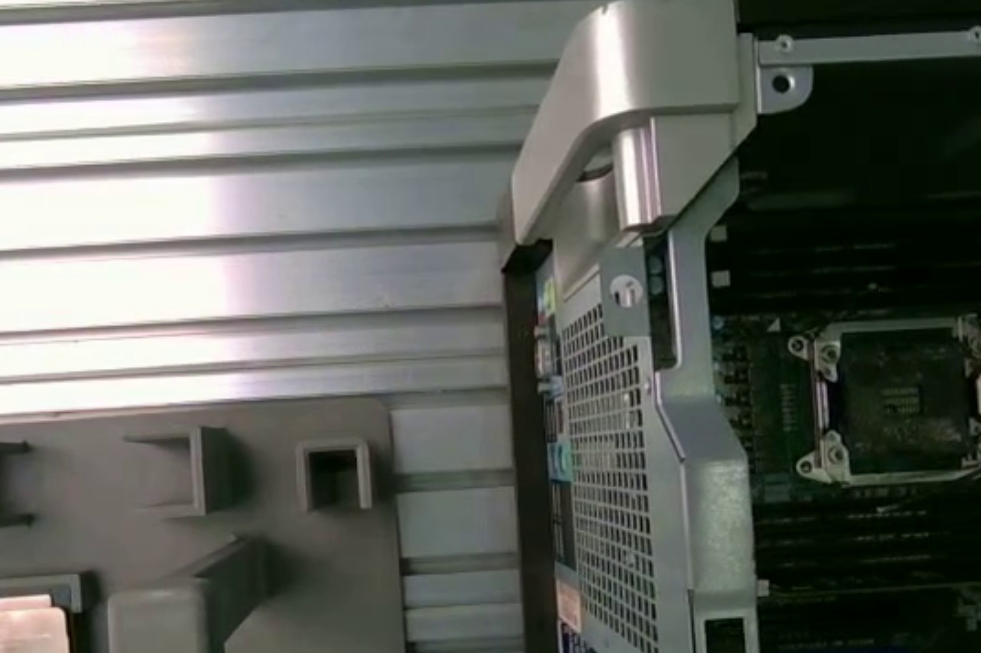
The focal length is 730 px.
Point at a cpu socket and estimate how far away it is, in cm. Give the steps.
Location: (899, 386)
Edge pixels: (884, 320), (894, 484)
Apparent span = √((894 - 884)² + (484 - 320)²) = 164 px
Real span ≈ 7.6 cm
Distance = focal length · real span / apparent span = 730 · 7.6 / 164 = 33.8 cm
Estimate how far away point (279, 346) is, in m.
0.349
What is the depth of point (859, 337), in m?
0.329
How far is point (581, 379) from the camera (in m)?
0.270
